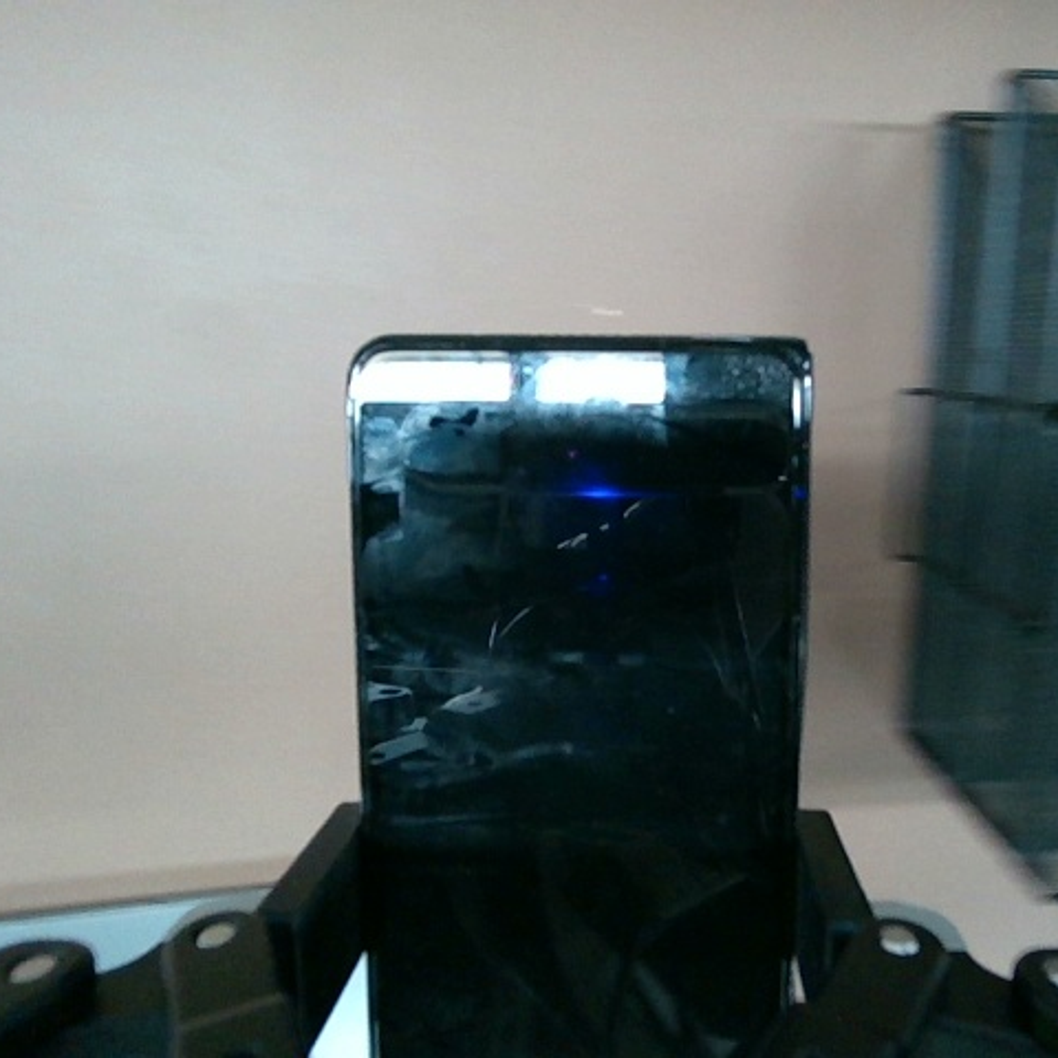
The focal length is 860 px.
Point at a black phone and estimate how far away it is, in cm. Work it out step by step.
Position in the image: (580, 508)
Endpoints: (360, 696), (801, 696)
Size in pixels = 801 - 360 = 441 px
Physical size ≈ 7.3 cm
Distance from the camera = focal length × physical size / size in pixels = 860 × 7.3 / 441 = 14.2 cm
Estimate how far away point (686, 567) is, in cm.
13.8
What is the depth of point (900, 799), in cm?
49.1
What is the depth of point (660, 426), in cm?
13.8
